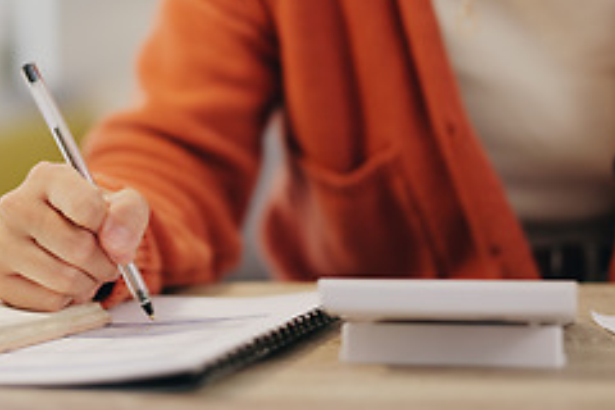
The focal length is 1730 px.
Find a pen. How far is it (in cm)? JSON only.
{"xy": [83, 170], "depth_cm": 92.8}
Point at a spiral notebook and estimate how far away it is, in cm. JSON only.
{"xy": [155, 344], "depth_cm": 81.3}
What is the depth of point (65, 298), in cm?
89.6
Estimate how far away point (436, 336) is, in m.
0.785
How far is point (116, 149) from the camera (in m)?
1.194
